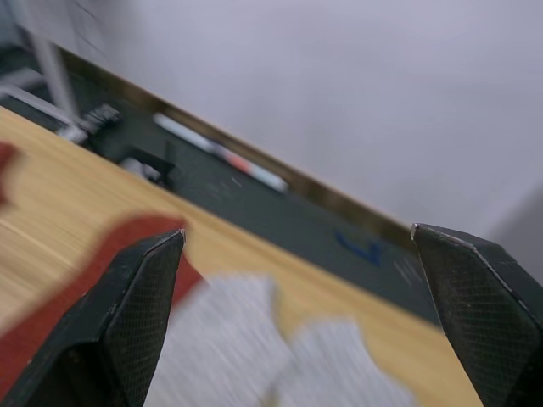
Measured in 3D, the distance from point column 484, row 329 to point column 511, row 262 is 0.016 metres.
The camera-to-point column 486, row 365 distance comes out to 0.069 metres.
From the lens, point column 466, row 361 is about 0.077 metres away.
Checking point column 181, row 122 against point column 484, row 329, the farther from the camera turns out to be point column 181, row 122.
